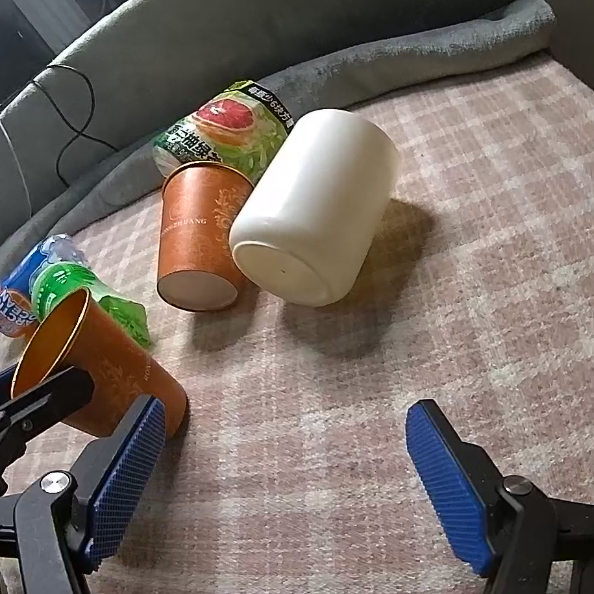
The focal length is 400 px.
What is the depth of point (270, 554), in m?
0.157
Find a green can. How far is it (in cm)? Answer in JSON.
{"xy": [58, 280], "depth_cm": 28.8}
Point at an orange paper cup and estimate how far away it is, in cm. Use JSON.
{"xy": [198, 277], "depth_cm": 23.4}
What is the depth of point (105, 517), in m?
0.070
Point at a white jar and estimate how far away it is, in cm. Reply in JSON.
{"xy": [303, 230], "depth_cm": 18.1}
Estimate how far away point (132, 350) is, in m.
0.196
